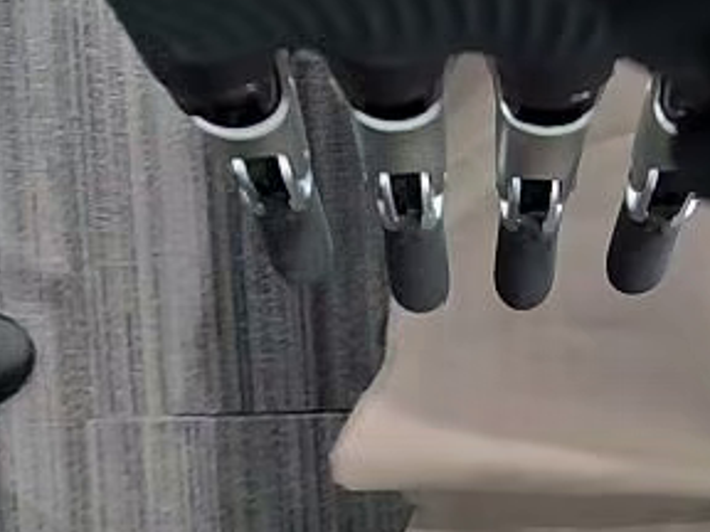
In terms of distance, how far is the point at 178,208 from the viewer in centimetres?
74.7

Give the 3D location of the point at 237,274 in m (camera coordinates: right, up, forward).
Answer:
(-0.105, -0.011, 0.741)

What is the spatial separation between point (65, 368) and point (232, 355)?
0.14 meters

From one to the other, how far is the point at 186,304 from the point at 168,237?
60 mm

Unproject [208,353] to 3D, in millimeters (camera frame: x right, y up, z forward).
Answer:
(-132, -81, 725)

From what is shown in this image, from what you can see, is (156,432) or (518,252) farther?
(156,432)

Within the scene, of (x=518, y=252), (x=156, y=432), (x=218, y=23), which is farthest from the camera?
(x=156, y=432)

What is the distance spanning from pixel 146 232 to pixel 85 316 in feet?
0.30

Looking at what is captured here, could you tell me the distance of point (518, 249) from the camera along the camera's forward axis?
17.7cm

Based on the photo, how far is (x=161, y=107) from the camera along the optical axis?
76.2 centimetres

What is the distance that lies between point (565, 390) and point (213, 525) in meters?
0.43

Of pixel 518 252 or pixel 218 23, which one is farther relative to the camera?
pixel 518 252

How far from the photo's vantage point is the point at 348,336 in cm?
73.8

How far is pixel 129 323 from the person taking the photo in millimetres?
724

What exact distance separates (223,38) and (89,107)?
0.71 m

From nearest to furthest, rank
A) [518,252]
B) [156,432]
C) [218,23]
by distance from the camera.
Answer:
1. [218,23]
2. [518,252]
3. [156,432]

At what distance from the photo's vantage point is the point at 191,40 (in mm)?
88

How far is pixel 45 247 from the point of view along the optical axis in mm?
731

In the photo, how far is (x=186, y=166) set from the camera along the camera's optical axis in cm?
75.5

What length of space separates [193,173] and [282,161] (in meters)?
0.63

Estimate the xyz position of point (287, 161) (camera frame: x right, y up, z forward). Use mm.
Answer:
(-11, 17, 143)

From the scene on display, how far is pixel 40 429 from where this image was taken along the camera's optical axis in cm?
69.8
